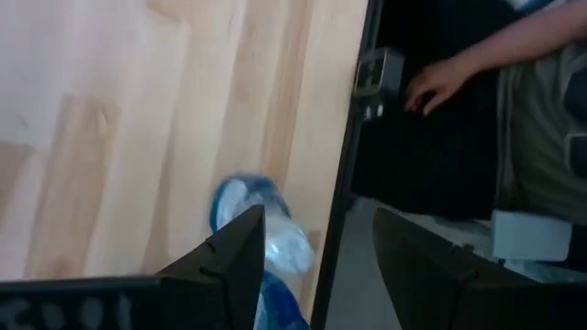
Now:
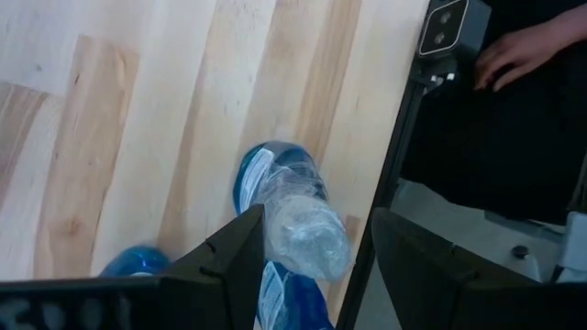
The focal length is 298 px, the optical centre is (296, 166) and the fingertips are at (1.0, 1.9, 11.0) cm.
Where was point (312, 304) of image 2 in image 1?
[287, 307]
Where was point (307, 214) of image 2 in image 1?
[282, 230]
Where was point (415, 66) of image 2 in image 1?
[353, 102]
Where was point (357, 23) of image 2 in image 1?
[304, 70]
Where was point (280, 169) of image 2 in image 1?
[251, 196]
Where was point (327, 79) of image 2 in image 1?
[283, 117]
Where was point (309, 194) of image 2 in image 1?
[278, 215]
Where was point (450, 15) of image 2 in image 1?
[375, 63]
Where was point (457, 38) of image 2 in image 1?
[380, 82]
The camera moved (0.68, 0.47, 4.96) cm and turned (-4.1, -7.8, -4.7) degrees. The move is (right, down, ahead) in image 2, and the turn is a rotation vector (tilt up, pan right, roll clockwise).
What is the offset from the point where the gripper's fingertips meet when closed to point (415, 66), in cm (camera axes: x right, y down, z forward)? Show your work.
Same point in image 1: (353, 102)
Lens distortion: small, but there's too little parallax to triangulate reliably
Estimated depth: about 29.5 cm
Right of the camera: about 11.9 cm
Down from the camera: about -10.0 cm
From the fingertips = (right, down, depth) - fingertips = (11.9, -10.0, 29.5) - (1.0, 1.9, 11.0) = (10.9, -11.9, 18.5) cm
Is that point where the fingertips would close? no
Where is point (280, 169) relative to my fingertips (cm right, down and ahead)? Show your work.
Same point in image 1: (251, 196)
Lens distortion: small, but there's too little parallax to triangulate reliably
Estimated depth: about 16.9 cm
Right of the camera = (x - centre x) * depth / focal length = (280 - 296) * 16.9 / 298 = -0.9 cm
Down from the camera = (y - centre y) * depth / focal length = (169 - 166) * 16.9 / 298 = 0.2 cm
From the fingertips = (right, down, depth) - fingertips = (-0.9, 0.2, 16.9) - (1.0, 1.9, 11.0) = (-1.9, -1.7, 5.9) cm
Is that point where the fingertips would close? no
